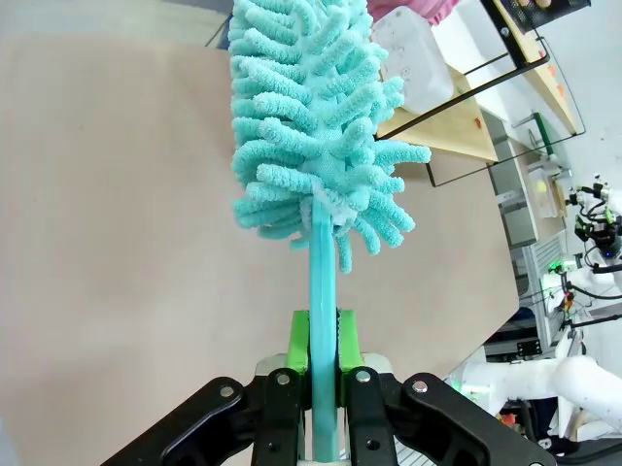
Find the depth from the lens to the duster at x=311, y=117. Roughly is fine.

13 cm

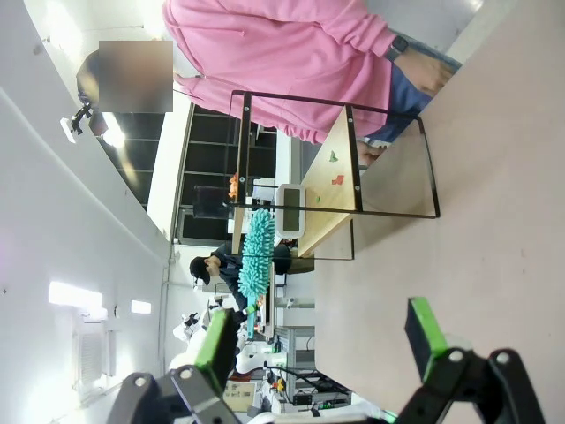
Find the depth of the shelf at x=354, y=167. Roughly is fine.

50 cm

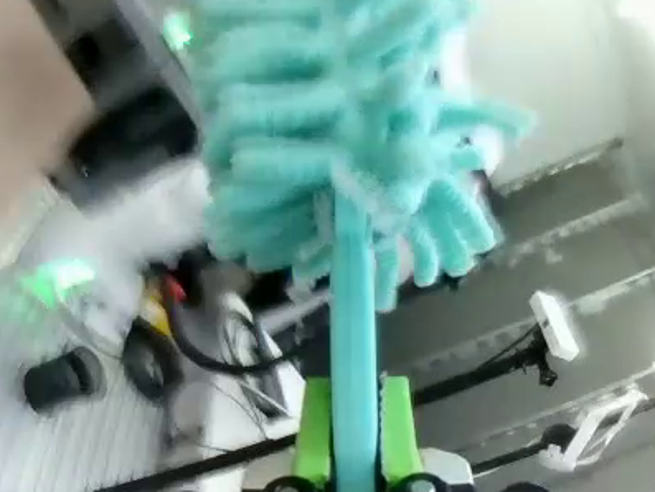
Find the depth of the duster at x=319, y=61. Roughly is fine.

13 cm

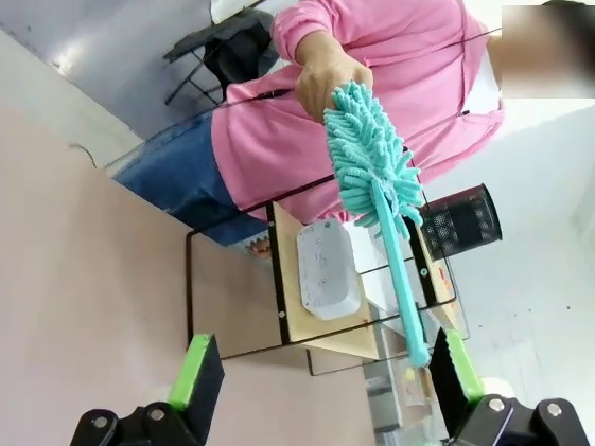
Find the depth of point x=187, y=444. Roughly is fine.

8 cm

